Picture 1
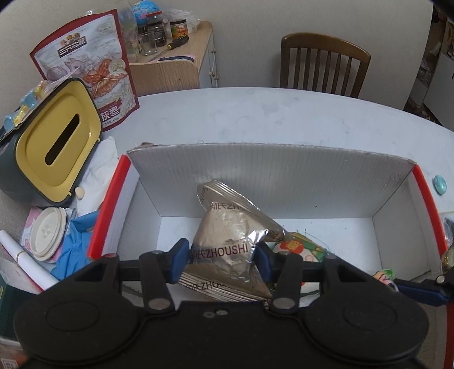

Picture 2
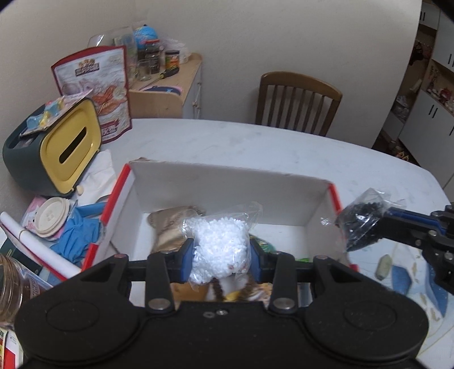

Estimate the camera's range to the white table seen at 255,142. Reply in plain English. From the viewpoint of this photo, the white table seen at 255,142 is 48.5 cm away.
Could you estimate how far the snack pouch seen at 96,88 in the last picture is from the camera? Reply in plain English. The z-distance from the camera to the snack pouch seen at 96,88 in the last picture is 34.8 cm.
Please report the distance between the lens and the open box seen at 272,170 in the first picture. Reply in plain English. In camera coordinates, the open box seen at 272,170 in the first picture has a depth of 17.5 cm.
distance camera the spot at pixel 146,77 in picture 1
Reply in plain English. The distance from the camera to the spot at pixel 146,77 in picture 1 is 40.1 cm.
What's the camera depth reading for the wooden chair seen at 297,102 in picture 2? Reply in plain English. The wooden chair seen at 297,102 in picture 2 lies at roughly 101.9 cm from the camera.
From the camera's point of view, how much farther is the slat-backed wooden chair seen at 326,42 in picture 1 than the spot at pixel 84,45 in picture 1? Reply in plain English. Subtracting the depth of the spot at pixel 84,45 in picture 1 from that of the slat-backed wooden chair seen at 326,42 in picture 1 gives 44.7 cm.
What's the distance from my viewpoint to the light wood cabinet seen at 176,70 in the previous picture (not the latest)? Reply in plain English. The z-distance from the camera to the light wood cabinet seen at 176,70 in the previous picture (not the latest) is 39.5 cm.
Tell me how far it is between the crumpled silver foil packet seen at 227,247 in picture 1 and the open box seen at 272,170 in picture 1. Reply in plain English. The vector from the crumpled silver foil packet seen at 227,247 in picture 1 to the open box seen at 272,170 in picture 1 has a length of 7.7 cm.
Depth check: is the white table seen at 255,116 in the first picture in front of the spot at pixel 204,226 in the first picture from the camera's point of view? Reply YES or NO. NO
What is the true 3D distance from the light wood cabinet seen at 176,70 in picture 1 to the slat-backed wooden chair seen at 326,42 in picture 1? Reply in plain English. Straight-line distance, the light wood cabinet seen at 176,70 in picture 1 to the slat-backed wooden chair seen at 326,42 in picture 1: 74.3 cm.
